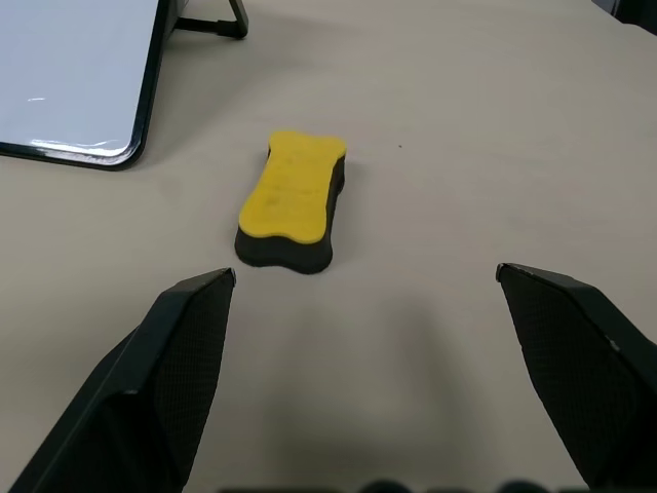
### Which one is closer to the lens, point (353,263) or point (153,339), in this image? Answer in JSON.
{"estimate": "point (153,339)"}

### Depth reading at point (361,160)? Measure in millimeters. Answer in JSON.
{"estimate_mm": 209}

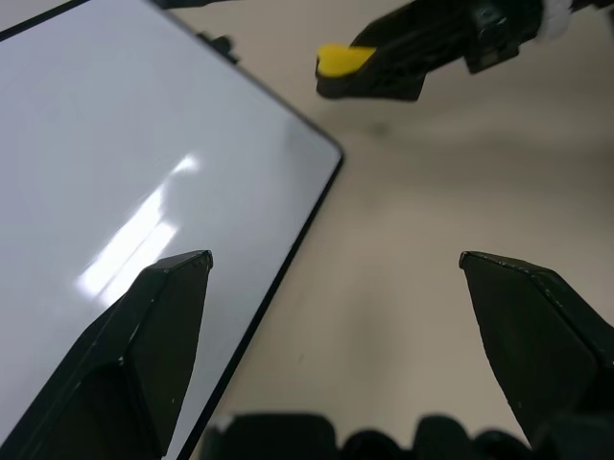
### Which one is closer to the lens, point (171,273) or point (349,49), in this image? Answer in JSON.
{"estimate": "point (171,273)"}

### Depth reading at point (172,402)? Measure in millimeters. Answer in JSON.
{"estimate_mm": 73}

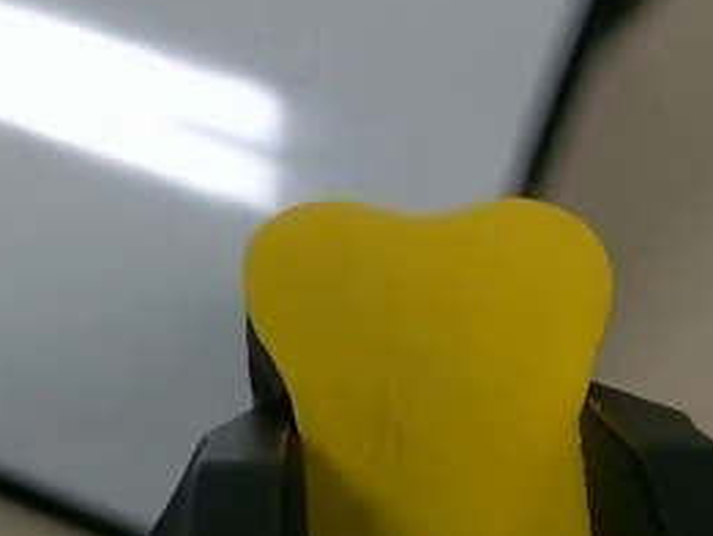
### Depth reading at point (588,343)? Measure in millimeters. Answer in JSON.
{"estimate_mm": 98}

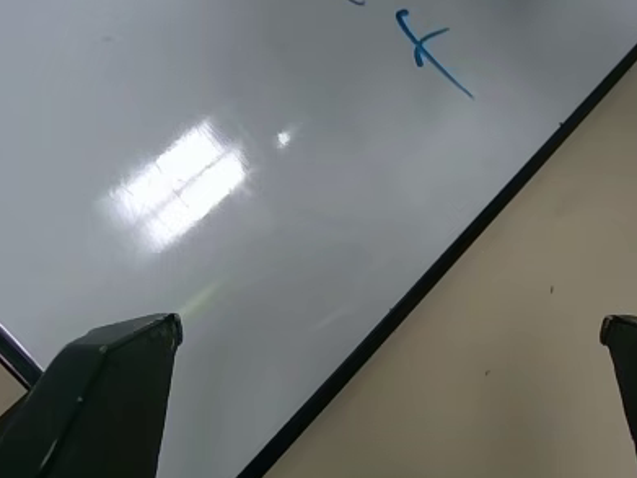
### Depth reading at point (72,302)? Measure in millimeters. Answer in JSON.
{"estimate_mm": 152}

